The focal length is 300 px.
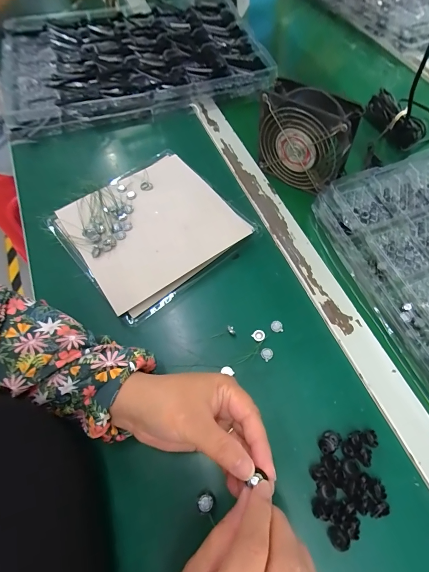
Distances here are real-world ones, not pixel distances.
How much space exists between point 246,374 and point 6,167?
3.316 feet

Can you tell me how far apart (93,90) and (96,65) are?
86 mm

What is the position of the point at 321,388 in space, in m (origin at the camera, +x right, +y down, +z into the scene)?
(0.111, 0.106, 0.299)

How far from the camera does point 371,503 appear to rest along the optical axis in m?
0.245

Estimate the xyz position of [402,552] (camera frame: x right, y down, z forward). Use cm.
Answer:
(15.7, 22.3, 23.1)

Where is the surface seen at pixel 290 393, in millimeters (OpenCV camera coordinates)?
(79, 111, 299)

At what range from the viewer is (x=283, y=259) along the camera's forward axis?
14.86 inches

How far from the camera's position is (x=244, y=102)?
553 millimetres

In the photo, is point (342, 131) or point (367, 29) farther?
point (367, 29)

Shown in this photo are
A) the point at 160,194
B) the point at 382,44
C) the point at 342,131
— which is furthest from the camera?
the point at 382,44

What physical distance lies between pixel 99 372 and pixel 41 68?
623 mm

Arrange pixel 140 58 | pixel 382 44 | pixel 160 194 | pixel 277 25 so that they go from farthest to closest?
pixel 277 25
pixel 382 44
pixel 140 58
pixel 160 194

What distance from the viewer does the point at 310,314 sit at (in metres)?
0.340

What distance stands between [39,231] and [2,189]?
77.1 centimetres

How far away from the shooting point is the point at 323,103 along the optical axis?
0.365m

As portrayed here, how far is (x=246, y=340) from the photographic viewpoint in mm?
330

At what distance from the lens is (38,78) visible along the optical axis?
57.6 centimetres

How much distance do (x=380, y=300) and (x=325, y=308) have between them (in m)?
0.070

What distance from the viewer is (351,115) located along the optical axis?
35.4 cm

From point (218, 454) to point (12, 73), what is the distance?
718 mm

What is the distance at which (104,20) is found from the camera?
25.98 inches

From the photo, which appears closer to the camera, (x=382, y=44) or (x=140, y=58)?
(x=140, y=58)

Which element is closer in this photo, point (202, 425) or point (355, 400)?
point (202, 425)
